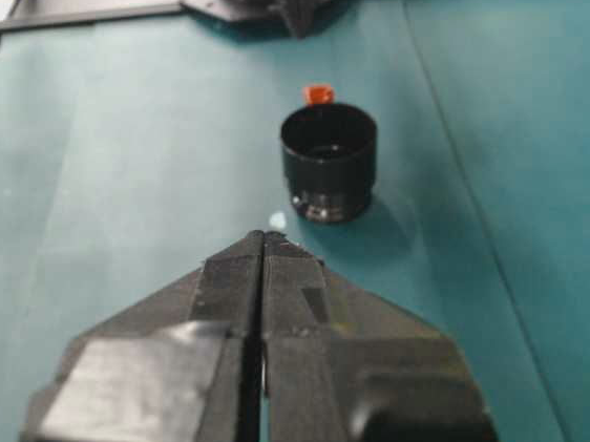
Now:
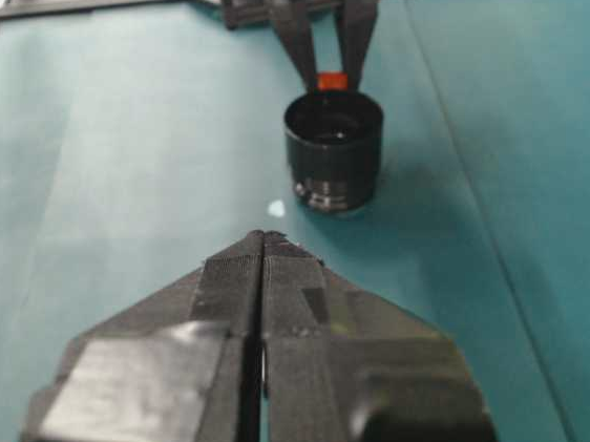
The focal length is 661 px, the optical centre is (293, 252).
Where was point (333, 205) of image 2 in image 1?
[330, 216]
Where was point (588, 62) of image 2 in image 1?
[584, 73]
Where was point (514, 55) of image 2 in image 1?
[512, 66]
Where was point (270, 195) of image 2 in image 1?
[269, 207]
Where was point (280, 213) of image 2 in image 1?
[281, 225]
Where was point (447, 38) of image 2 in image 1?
[445, 50]
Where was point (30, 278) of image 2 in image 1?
[32, 287]
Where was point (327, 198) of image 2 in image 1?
[323, 210]
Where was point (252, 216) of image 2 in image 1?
[252, 226]
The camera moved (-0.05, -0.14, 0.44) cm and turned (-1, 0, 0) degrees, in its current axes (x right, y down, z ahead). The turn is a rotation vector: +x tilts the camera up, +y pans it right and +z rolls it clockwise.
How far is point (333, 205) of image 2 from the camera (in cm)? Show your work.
Same point in image 1: (330, 216)
Lens distortion: small
Without the rotation = (330, 216) rotated by (1, 0, 0) degrees = (330, 204)
Shift in x = 330 - 333 = -3 px, too small to triangulate
Estimated depth ≈ 48.4 cm
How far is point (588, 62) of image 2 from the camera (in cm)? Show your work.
Same point in image 1: (584, 73)
Lens distortion: small
Without the rotation = (584, 73) rotated by (1, 0, 0) degrees = (585, 61)
Shift in x = 585 - 588 = -3 px, too small to triangulate
Estimated depth ≈ 63.0 cm
